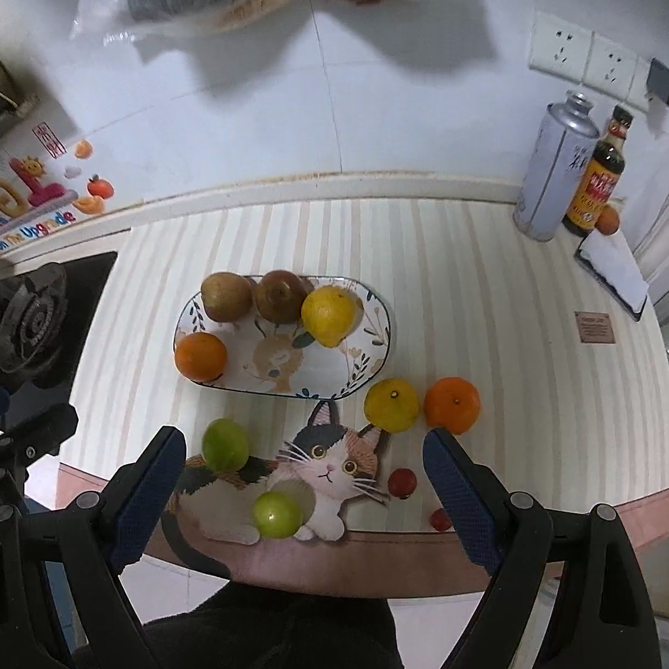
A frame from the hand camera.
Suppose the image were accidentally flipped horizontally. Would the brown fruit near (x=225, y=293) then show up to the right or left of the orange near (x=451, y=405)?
right

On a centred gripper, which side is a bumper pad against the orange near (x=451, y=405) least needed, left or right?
left

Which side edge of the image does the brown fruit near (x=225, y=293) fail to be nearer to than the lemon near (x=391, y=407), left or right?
right

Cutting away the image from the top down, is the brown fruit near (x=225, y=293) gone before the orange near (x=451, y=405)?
yes

